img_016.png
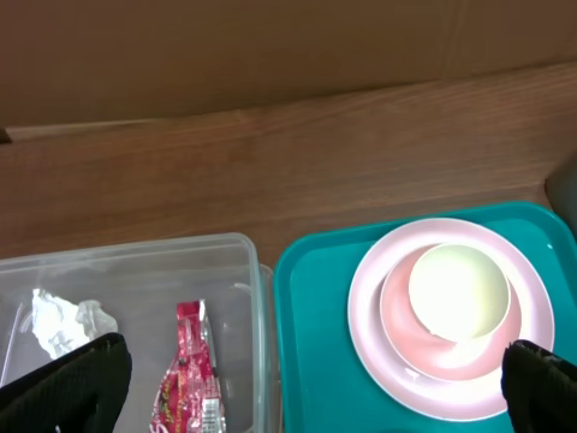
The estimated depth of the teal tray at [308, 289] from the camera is 0.41 m.
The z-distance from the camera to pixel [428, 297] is 0.29 m.
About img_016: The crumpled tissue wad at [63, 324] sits 0.39 m from the camera.
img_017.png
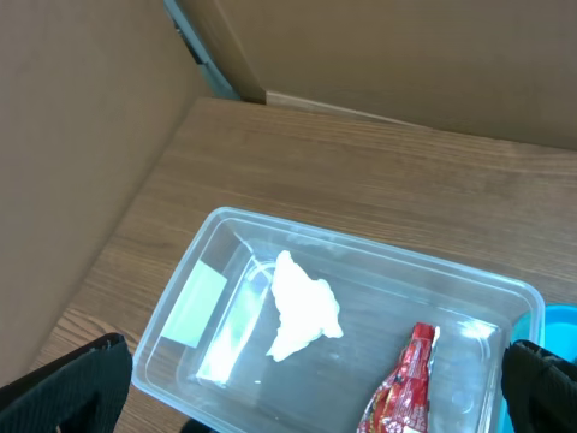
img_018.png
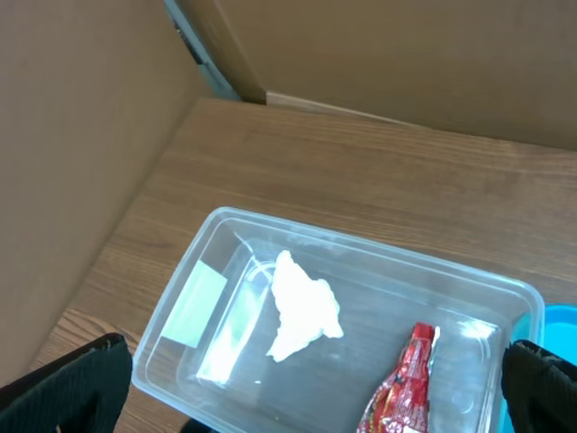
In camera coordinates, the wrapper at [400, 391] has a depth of 0.34 m.
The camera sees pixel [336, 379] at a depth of 0.39 m.
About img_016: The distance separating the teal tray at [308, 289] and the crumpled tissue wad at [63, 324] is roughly 0.24 m.
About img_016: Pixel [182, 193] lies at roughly 0.49 m from the camera.
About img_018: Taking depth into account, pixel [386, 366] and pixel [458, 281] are 0.12 m apart.
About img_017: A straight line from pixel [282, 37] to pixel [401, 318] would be 0.40 m long.
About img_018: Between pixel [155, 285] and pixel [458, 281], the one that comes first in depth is pixel [458, 281].
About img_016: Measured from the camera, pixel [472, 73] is 0.47 m away.
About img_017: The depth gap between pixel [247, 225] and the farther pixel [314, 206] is 0.09 m.
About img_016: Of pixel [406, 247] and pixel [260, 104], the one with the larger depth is pixel [260, 104].
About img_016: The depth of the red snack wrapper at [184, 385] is 0.37 m.
